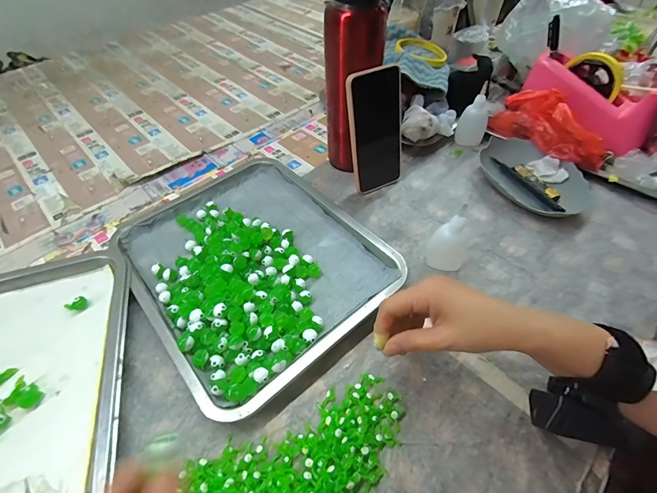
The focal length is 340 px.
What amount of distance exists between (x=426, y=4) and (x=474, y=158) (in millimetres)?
342

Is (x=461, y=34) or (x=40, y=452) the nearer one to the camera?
(x=40, y=452)

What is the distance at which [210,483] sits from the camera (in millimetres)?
279

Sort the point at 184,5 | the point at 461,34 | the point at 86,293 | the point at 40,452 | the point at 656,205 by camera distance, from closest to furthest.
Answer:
the point at 40,452, the point at 86,293, the point at 656,205, the point at 461,34, the point at 184,5

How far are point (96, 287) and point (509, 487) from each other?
466mm

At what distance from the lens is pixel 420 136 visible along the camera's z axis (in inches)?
21.68

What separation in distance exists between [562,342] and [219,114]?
25.42 inches

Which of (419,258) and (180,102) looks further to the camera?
(180,102)

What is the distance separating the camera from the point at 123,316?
370mm

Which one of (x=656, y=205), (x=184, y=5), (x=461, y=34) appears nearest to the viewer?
(x=656, y=205)

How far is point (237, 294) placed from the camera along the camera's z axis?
1.188 feet

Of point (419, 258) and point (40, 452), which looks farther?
point (419, 258)

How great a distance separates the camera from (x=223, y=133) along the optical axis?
0.623m

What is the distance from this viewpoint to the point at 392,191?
20.11 inches

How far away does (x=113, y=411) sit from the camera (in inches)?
12.01

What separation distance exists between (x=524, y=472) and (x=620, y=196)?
15.97 inches

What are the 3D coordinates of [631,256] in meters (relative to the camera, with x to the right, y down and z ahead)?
(0.370, 0.013, 0.417)

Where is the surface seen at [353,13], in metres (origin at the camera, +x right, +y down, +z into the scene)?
(0.028, -0.267, 0.391)

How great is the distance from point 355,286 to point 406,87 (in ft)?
1.142

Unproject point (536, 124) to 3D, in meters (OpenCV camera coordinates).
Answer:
(0.312, -0.182, 0.512)

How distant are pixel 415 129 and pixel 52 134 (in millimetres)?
641

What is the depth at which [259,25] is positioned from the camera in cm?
93.1

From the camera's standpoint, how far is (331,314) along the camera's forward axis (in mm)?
381
